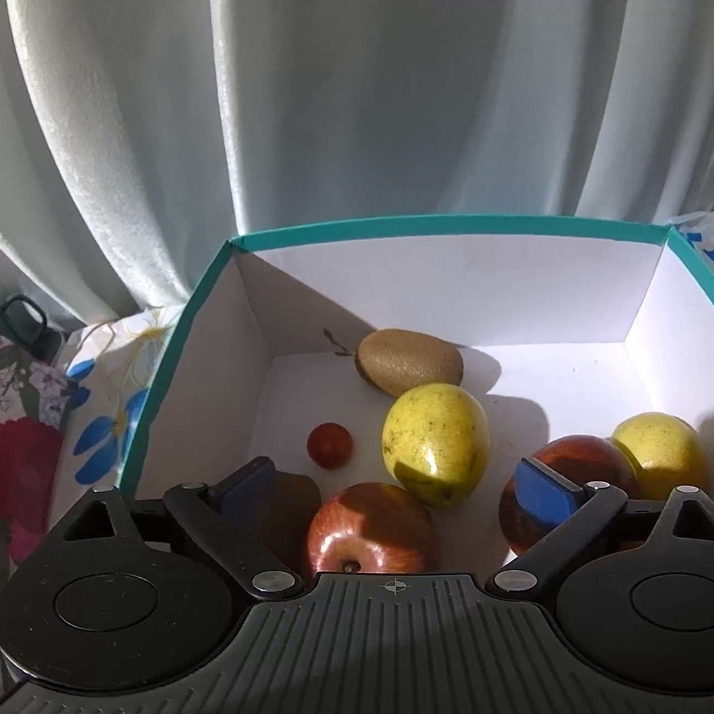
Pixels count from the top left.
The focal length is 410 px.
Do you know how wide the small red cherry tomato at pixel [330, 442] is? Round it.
Just about 0.03 m.
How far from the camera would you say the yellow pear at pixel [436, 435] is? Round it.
Roughly 0.19 m.
